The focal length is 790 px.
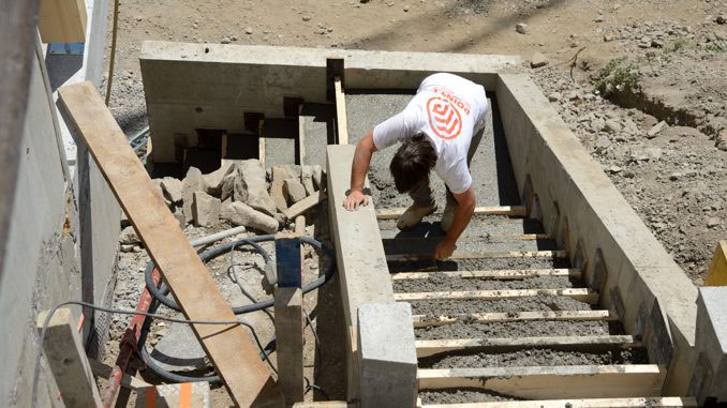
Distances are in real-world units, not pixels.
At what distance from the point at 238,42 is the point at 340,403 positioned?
313 inches

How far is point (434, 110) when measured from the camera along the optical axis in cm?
548

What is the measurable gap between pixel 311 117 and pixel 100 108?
3.15m

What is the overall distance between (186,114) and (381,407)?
557 centimetres

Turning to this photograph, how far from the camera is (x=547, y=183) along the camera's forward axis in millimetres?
6758

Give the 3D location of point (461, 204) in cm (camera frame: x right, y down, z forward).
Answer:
(69, 0, 563)

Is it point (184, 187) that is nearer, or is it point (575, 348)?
point (575, 348)

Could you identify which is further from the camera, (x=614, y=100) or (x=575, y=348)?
(x=614, y=100)

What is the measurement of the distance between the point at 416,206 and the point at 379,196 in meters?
0.80

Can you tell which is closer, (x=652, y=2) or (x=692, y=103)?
(x=692, y=103)

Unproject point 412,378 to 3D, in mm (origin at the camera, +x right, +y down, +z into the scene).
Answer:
(247, 885, 4023)

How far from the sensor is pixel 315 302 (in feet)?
22.0

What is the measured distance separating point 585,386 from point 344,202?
2143mm

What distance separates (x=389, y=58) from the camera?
8.35 meters

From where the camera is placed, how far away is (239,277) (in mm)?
6988

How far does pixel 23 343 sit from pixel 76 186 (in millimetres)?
1834

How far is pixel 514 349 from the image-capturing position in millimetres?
5004

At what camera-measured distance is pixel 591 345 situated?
5.02 metres

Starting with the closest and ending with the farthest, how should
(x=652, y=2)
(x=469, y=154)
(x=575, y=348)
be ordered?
(x=575, y=348) → (x=469, y=154) → (x=652, y=2)

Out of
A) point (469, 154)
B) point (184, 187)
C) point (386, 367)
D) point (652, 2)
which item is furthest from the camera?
point (652, 2)

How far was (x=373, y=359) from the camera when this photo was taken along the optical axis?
3932 mm

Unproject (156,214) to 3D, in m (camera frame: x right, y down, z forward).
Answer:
(-1.33, 0.07, 5.09)

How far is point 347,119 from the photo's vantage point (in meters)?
8.11
